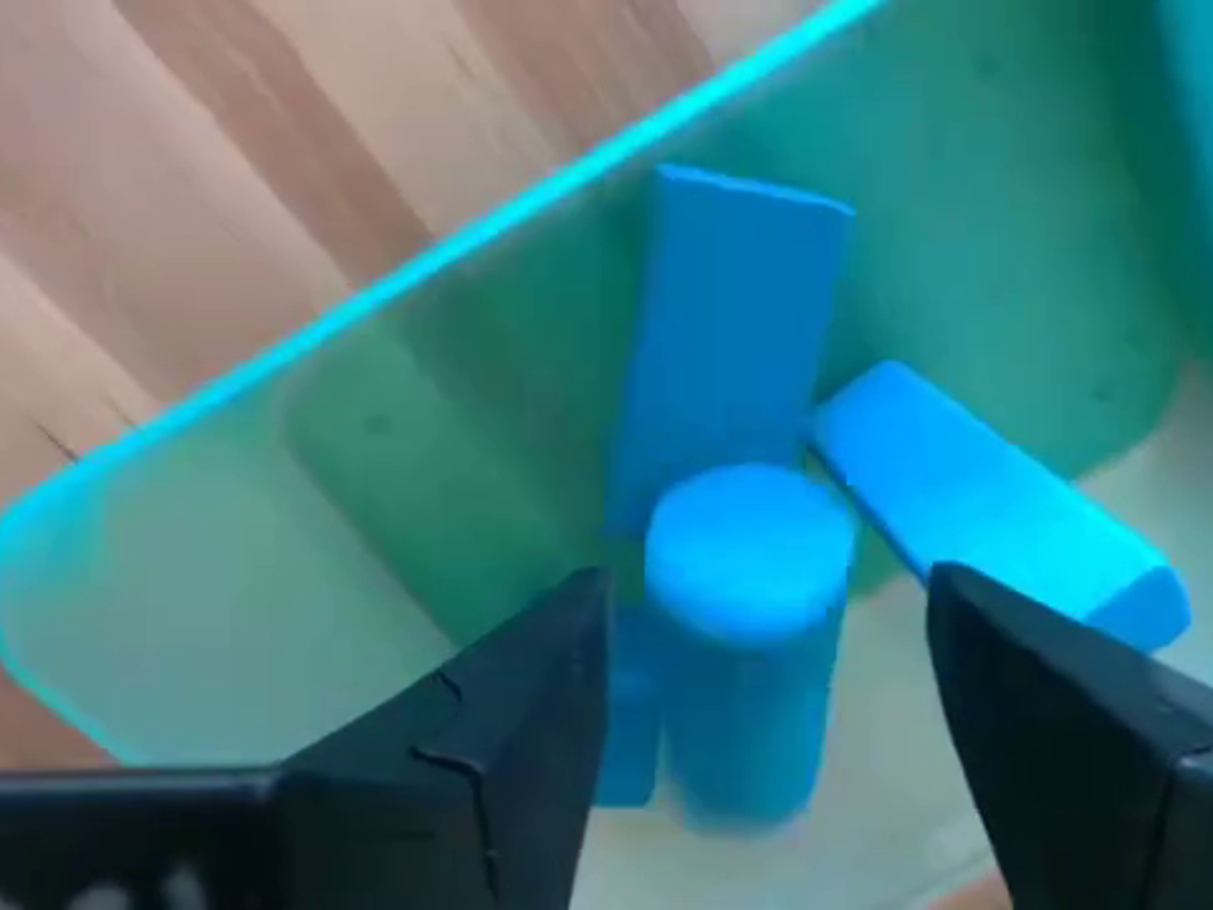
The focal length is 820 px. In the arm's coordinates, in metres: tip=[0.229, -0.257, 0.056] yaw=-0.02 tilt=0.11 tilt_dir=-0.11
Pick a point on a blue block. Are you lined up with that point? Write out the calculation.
Blue block: at (744, 620)
Going straight down, the gripper lands at: (769, 579)
Offset right in the image ≈ -0.004 m
Offset up in the image ≈ -0.004 m
Image right, in the arm's axes = (cos(yaw), sin(yaw)) = (cos(-0.02), sin(-0.02)) = (1.000, -0.020)
Image up, in the arm's axes = (-sin(yaw), cos(yaw)) = (0.020, 1.000)
Move = offset right * image right + offset up * image up = -0.004 * (1.000, -0.020) + (-0.004) * (0.020, 1.000) = (-0.004, -0.004) m
New position = tip + move = (0.229, -0.257) + (-0.004, -0.004) = (0.225, -0.261) m
Distance to move = sqrt((-0.004)^2 + (-0.004)^2) = 0.006 m
Lined up (within 0.02 m)? 0.006 < 0.02, so yes
